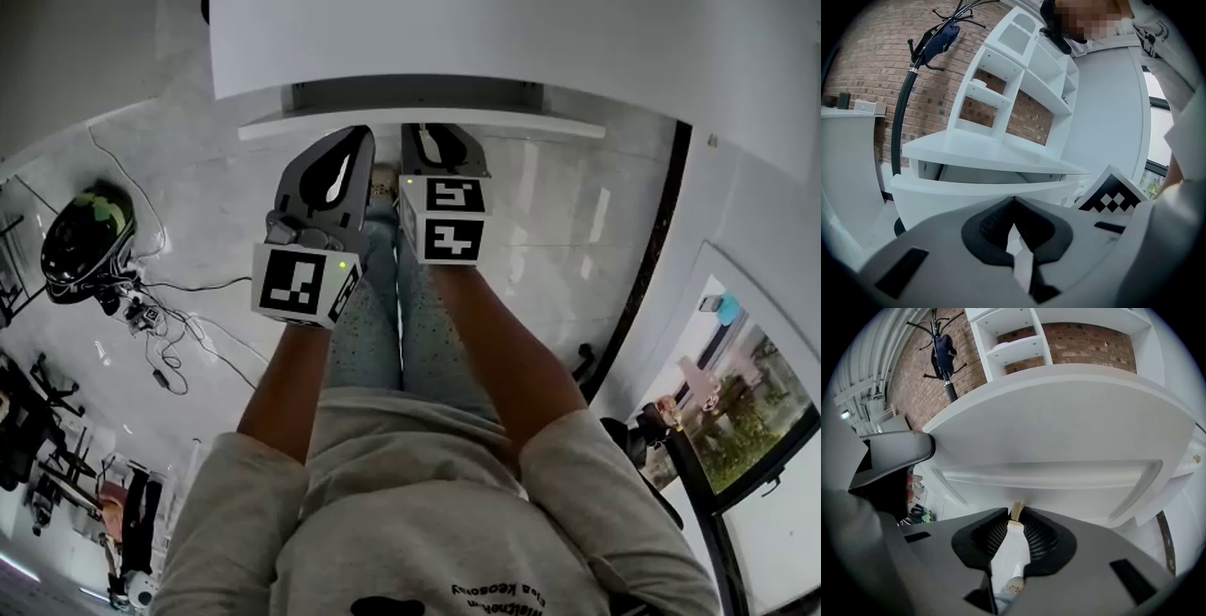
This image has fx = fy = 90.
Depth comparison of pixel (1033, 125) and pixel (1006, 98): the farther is pixel (1033, 125).
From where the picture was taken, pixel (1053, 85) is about 0.75 m away.
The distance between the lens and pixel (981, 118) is 0.72 m.
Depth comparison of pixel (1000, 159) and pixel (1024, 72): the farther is pixel (1024, 72).
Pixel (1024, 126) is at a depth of 0.96 m.
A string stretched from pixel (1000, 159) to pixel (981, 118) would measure 0.68 m.
